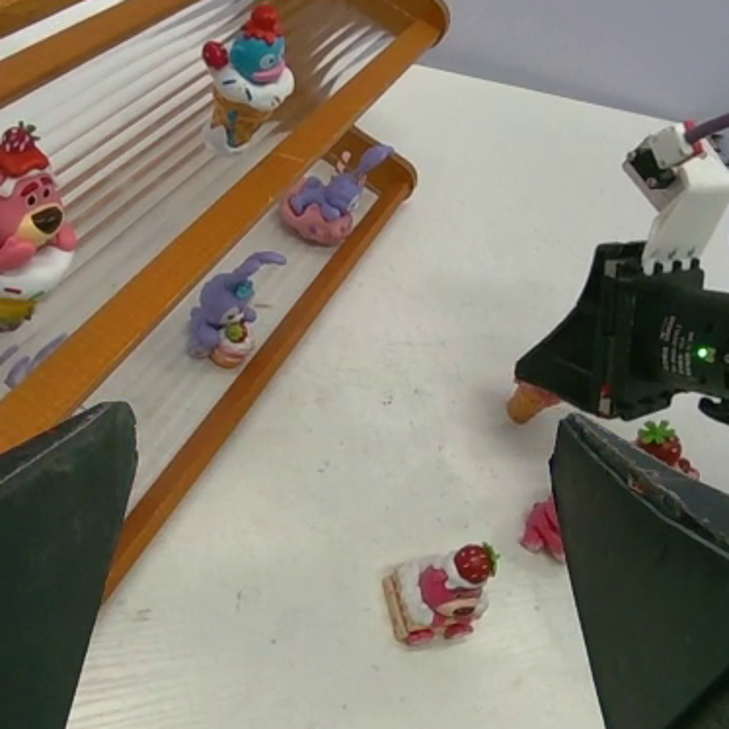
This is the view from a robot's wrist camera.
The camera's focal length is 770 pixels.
Prompt: If the strawberry cake toy at pixel <8, 252> gets picked up only if it is not farther from the camera than the purple bunny at pixel <225, 301>, does the strawberry cake toy at pixel <8, 252> get picked up?
(A) yes (B) no
Response: A

Prompt: If a background remover erased everything farther away than the nearer of the pink toy at pixel <16, 203> and the purple bunny at pixel <225, 301>, would the pink toy at pixel <16, 203> be erased?
(A) no (B) yes
Response: A

Prompt: Suppose the purple bunny at pixel <225, 301> gets towed away from the strawberry cake toy at pixel <8, 252>. Which side of the purple bunny at pixel <225, 301> is at the front, right or left?
(A) left (B) right
Response: B

Prompt: Sweeping across the image from its right edge, which of the pink toy at pixel <16, 203> or the purple bunny at pixel <225, 301> would the gripper draw level with first?
(A) the purple bunny (B) the pink toy
Response: A

Prompt: Is 'go right' good advice for getting the gripper to the pink toy at pixel <16, 203>, judging by the camera view?
(A) no (B) yes
Response: A

Prompt: Suppose the strawberry cake toy at pixel <8, 252> were carried across to the other side of the gripper. Would the gripper then be to the left of it, as the camera sees it?
(A) no (B) yes
Response: B

